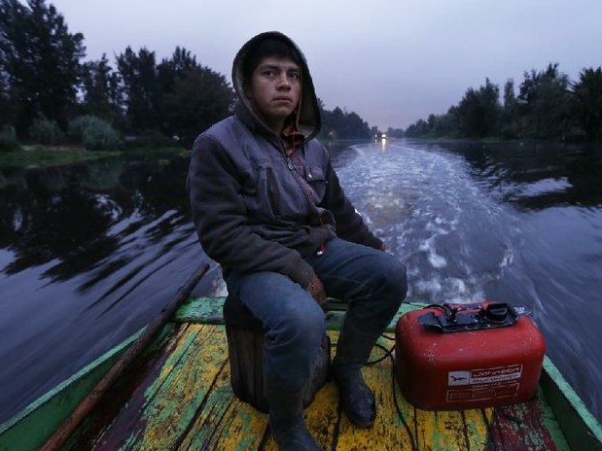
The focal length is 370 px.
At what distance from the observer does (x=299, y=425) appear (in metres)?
1.76

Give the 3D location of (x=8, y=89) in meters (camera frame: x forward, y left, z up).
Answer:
(36.23, 27.31, 12.67)

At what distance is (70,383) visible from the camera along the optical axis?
7.01ft

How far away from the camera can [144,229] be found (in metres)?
8.04

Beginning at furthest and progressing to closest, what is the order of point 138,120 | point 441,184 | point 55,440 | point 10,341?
point 138,120 > point 441,184 > point 10,341 > point 55,440

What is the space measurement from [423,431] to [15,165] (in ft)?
90.8

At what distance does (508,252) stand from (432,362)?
5274mm

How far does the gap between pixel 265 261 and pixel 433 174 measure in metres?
16.6

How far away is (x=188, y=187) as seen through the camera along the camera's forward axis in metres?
1.92

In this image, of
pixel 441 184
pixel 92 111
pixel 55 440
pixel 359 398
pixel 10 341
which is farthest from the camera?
pixel 92 111

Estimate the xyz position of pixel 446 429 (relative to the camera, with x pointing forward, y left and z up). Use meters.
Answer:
(1.87, -0.76, -1.06)

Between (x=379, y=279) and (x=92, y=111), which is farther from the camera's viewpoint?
(x=92, y=111)

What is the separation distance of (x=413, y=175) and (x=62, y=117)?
4368 centimetres

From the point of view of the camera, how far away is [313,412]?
2.05m

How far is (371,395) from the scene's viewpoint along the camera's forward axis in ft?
6.72

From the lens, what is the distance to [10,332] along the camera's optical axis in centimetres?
412

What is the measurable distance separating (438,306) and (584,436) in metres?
0.90

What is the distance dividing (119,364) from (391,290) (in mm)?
1641

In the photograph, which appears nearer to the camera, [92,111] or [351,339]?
[351,339]

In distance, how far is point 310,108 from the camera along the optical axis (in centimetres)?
233

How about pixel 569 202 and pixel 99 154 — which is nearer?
pixel 569 202

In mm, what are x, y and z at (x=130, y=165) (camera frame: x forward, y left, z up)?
(23420, 10440, 3673)

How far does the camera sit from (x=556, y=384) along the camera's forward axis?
1.93 meters
